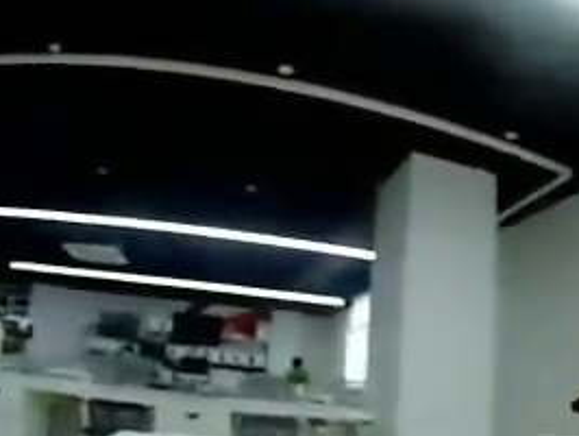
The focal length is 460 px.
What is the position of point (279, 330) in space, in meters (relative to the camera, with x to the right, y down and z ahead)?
(-0.129, 1.244, 5.133)

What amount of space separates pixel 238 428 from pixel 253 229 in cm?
288.0

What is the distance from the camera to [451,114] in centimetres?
291.7

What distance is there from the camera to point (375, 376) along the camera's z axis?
3.03 metres

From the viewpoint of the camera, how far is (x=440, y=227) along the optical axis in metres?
3.06

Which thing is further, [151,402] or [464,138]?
[464,138]

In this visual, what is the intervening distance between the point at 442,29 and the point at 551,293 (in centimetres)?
232.6

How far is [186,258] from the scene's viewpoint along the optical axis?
5.38m

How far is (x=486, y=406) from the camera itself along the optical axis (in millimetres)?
2641

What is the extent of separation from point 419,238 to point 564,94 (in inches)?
53.93

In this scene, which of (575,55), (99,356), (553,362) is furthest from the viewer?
(99,356)

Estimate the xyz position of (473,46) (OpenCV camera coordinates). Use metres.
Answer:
(0.946, -1.011, 2.354)

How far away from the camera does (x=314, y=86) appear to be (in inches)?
110.54

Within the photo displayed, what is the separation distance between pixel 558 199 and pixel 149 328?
14.494 ft

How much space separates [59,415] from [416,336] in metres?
2.41

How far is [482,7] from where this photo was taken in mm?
2094

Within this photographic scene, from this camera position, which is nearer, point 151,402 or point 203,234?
point 151,402

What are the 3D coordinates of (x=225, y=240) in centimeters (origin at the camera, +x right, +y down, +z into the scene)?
(-74.4, 23.8, 531.9)

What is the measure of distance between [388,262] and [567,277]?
144.7cm

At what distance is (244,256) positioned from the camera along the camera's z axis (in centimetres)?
533.9

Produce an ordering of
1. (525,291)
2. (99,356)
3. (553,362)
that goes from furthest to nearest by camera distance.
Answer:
(99,356) > (525,291) > (553,362)

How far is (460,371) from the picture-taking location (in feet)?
8.90

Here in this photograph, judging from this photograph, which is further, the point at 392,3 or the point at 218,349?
the point at 218,349
